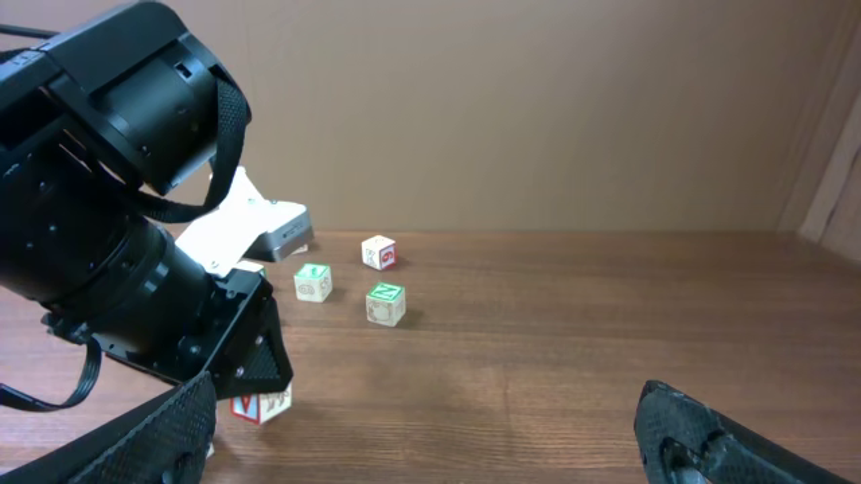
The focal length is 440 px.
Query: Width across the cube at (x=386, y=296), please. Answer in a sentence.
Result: For the cube at (x=386, y=296), the width is 0.038 m.
